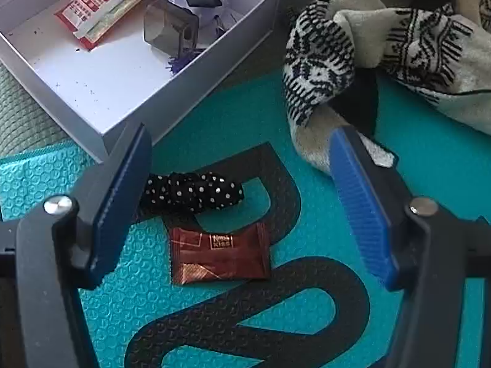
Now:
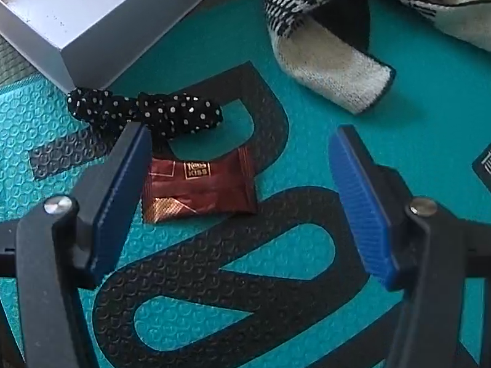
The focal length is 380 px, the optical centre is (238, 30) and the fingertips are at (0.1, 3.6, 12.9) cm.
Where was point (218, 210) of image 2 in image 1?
[237, 276]
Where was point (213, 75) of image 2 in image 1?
[235, 153]
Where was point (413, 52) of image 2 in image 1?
[417, 135]
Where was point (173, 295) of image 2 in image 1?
[196, 345]
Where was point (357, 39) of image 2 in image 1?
[366, 124]
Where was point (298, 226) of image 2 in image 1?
[305, 290]
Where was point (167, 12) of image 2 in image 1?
[195, 92]
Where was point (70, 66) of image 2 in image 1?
[109, 146]
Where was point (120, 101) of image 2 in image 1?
[154, 180]
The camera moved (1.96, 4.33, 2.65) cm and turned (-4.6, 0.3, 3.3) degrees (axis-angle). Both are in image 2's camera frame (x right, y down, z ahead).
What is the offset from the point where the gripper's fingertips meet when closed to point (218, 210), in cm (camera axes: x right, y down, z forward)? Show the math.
In image 1: (237, 276)
Lens distortion: too large to triangulate
Depth ≈ 20.3 cm
Right of the camera ≈ -1.2 cm
Down from the camera ≈ 10.4 cm
Offset = (right, down, depth) − fingertips = (-1.2, 10.4, 20.3) − (0.1, 3.6, 12.9) = (-1.3, 6.8, 7.4) cm
Would closing now pinch that exact spot? no
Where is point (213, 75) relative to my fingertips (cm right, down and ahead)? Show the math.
In image 1: (235, 153)
Lens distortion: too large to triangulate
Depth ≈ 27.8 cm
Right of the camera = (x − centre x) × depth / focal length = (213 − 238) × 27.8 / 380 = -1.8 cm
Down from the camera = (y − centre y) × depth / focal length = (75 − 30) × 27.8 / 380 = 3.3 cm
Offset = (right, down, depth) − fingertips = (-1.8, 3.3, 27.8) − (0.1, 3.6, 12.9) = (-1.9, -0.3, 14.9) cm
Would closing now pinch that exact spot? no
